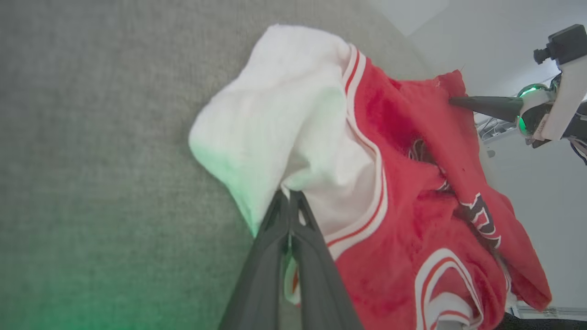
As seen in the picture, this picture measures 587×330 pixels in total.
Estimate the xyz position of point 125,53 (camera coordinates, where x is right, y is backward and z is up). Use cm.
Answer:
(-6.5, -8.5, 4.2)

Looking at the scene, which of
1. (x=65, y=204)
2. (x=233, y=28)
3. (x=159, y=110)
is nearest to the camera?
(x=65, y=204)

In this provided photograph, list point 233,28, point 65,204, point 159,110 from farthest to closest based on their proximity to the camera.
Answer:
point 233,28, point 159,110, point 65,204

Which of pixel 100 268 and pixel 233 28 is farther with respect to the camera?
pixel 233 28

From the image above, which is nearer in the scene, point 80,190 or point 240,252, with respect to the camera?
point 80,190

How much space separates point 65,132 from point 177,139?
0.110ft

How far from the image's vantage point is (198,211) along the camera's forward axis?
8.5 centimetres

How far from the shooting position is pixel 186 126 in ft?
0.30

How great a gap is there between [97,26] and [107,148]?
5.0 cm

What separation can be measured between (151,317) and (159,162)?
0.05 m

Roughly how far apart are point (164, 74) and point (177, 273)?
0.08 meters

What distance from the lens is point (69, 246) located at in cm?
6.3

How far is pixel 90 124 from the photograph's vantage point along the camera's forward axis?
0.07m

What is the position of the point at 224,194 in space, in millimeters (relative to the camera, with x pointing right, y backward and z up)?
(-28, -93, -14)

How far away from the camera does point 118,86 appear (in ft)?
0.26

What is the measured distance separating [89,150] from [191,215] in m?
0.04

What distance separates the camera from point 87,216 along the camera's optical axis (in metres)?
0.07

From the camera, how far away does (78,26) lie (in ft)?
0.26

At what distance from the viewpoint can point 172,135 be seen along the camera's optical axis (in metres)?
0.09

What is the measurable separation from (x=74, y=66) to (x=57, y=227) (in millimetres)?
54

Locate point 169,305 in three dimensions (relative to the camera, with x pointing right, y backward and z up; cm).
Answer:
(-4.1, -7.4, -4.9)

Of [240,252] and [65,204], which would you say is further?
[240,252]

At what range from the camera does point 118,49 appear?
0.08 meters
